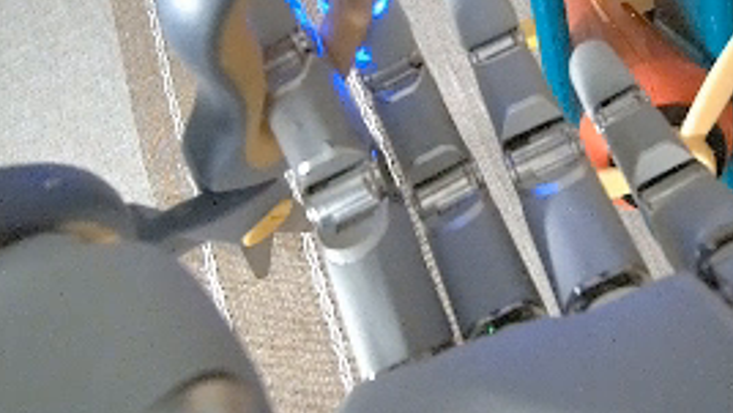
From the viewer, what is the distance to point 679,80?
0.265 metres

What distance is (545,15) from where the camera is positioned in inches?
10.57

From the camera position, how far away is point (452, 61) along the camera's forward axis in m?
0.696

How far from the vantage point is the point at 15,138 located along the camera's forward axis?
83.1cm

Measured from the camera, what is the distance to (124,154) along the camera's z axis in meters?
0.777

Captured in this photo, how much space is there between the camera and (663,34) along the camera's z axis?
31.8cm

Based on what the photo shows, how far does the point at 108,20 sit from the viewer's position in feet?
2.785

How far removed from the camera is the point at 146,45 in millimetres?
819

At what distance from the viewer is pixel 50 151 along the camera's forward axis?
31.88 inches
